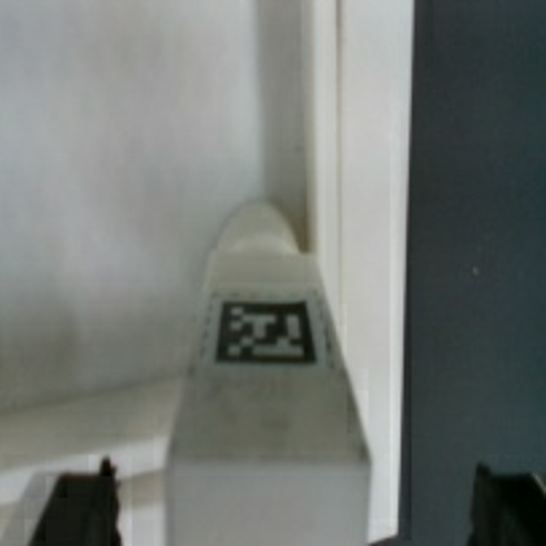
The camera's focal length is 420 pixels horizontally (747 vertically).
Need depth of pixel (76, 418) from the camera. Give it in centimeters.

15.5 centimeters

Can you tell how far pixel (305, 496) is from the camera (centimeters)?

6.8 centimeters

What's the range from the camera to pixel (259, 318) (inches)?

3.8 inches

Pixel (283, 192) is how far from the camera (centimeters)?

15.7 centimeters

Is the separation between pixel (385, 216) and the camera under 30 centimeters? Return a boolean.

true

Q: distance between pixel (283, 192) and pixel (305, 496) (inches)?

3.8 inches

